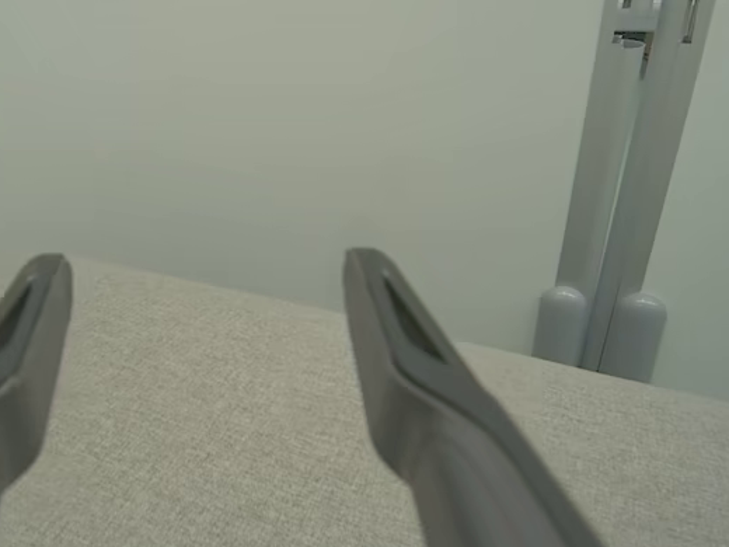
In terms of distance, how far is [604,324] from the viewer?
693 mm

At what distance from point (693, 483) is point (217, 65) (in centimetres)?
51.8

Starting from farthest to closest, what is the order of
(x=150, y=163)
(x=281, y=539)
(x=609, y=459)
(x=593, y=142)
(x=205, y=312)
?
1. (x=150, y=163)
2. (x=593, y=142)
3. (x=205, y=312)
4. (x=609, y=459)
5. (x=281, y=539)

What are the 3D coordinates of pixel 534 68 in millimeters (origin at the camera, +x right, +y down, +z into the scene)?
(136, -169, 602)

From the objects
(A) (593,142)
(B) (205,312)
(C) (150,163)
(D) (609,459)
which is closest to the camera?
(D) (609,459)

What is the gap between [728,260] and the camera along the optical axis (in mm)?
647

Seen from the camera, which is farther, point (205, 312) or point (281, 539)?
point (205, 312)

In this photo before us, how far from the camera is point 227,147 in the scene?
69.7 centimetres

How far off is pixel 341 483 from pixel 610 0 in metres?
0.444

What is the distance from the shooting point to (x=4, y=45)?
0.697 m

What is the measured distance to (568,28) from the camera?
58.3cm

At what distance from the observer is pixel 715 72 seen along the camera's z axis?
583 mm

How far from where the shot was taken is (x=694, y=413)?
14.42 inches

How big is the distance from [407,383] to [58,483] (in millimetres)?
251

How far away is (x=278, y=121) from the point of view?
0.670 metres

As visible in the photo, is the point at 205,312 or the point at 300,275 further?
the point at 300,275

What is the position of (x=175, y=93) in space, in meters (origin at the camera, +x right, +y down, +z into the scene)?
(-0.190, -0.186, 0.679)

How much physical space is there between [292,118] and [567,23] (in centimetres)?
24.5

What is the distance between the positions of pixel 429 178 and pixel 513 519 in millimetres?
602

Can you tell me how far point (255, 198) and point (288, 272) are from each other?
3.52 inches

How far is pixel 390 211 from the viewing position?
27.08 inches

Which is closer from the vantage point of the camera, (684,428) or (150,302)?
(684,428)

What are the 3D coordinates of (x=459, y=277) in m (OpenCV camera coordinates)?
(0.086, 0.002, 0.701)
